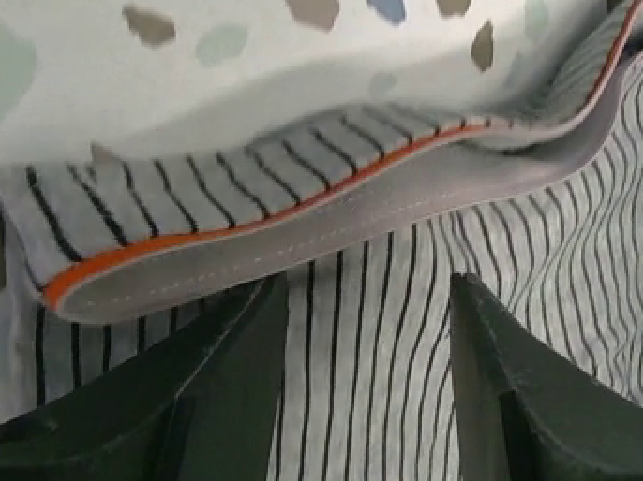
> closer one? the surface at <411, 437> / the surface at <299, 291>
the surface at <299, 291>
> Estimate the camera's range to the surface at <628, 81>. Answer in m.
0.201 m
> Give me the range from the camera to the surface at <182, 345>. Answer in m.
0.105 m
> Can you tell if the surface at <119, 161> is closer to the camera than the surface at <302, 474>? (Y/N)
Y
